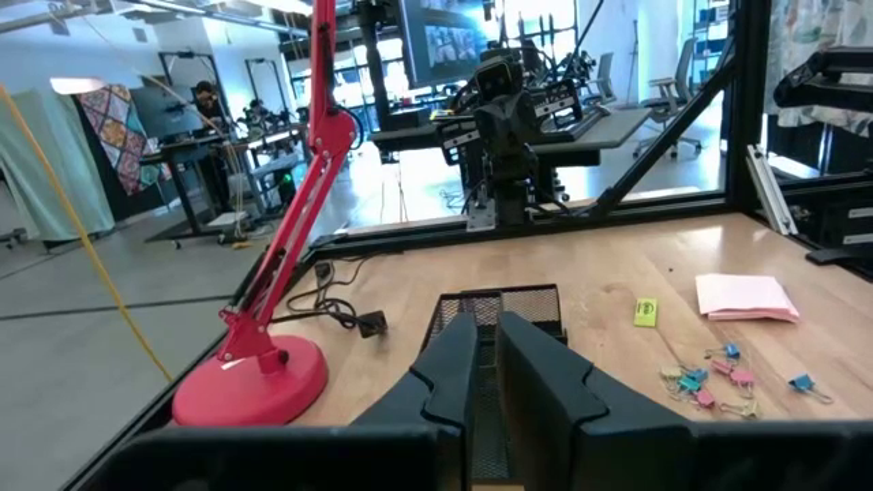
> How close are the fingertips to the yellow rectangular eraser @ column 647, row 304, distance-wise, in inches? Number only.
17.5
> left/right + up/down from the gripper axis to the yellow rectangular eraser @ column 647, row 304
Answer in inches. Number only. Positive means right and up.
(8.7, -6.7)
